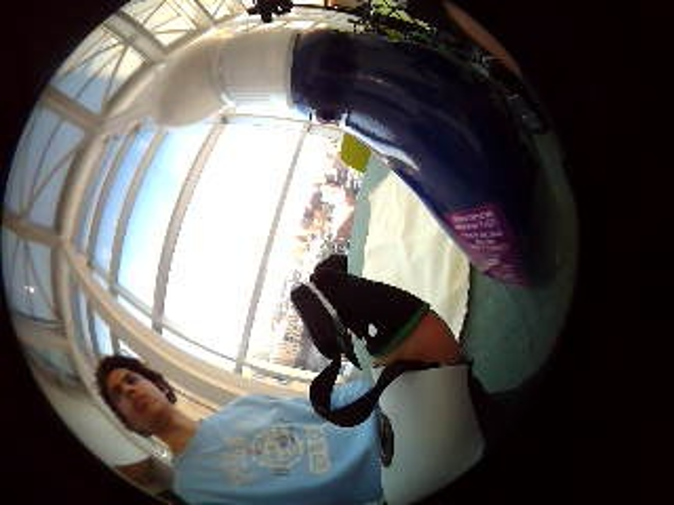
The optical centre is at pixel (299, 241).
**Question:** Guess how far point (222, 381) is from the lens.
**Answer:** Point (222, 381) sits about 3.5 ft away.

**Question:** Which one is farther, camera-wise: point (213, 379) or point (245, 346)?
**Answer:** Point (245, 346) is farther.

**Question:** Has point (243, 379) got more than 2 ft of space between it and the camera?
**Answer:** yep

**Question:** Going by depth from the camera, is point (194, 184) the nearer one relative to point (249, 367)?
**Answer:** nope

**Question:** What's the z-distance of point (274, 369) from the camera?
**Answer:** Around 4.6 ft.

